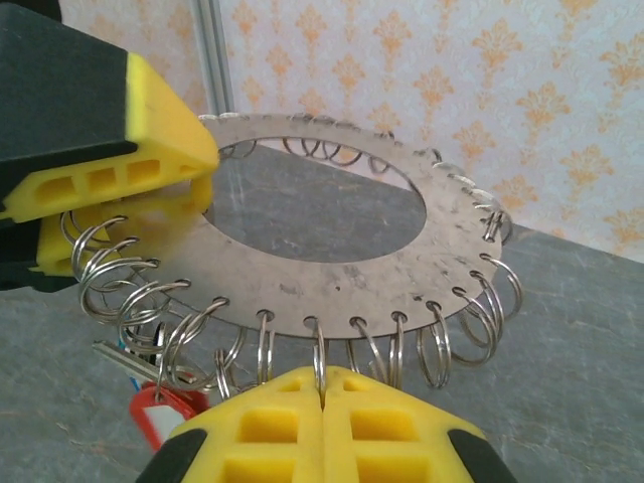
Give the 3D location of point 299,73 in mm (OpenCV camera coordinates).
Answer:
(-46, -282, 672)

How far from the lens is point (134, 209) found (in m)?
0.12

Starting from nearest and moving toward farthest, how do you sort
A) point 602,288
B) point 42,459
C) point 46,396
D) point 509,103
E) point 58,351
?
point 42,459
point 46,396
point 58,351
point 602,288
point 509,103

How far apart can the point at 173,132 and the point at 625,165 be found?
53.5 cm

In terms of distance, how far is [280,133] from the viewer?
0.19m

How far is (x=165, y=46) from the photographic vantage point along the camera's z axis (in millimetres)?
672

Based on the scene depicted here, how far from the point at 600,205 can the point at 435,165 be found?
0.44m

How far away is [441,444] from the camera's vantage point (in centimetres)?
6.0

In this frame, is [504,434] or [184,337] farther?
[504,434]

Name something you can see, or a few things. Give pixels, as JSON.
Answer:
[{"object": "red tag", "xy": [159, 418]}]

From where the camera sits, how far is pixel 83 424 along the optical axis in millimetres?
332

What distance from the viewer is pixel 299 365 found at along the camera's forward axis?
378 mm

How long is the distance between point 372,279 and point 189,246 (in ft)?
0.17

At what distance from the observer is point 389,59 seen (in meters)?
0.57

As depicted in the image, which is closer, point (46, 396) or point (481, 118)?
point (46, 396)

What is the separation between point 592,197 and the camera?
50.1 centimetres

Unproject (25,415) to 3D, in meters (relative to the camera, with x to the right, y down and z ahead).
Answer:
(-0.262, 0.154, 0.340)

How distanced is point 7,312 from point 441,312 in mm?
513
